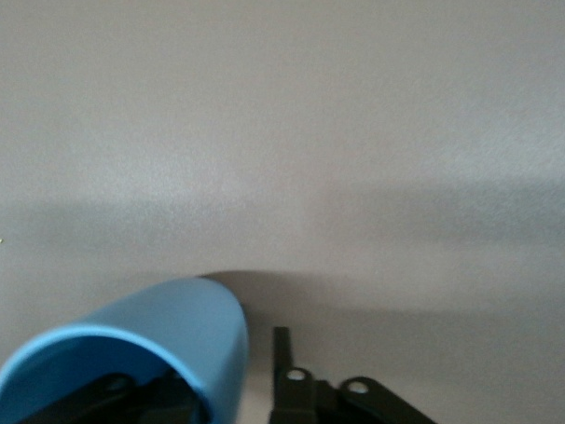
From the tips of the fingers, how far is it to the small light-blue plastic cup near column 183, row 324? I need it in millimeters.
roughly 49mm
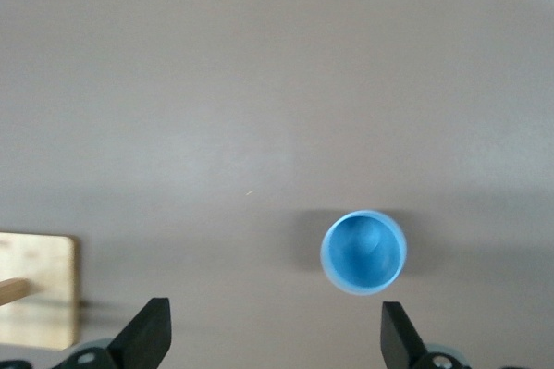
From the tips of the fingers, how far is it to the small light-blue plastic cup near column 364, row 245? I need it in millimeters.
roughly 297mm
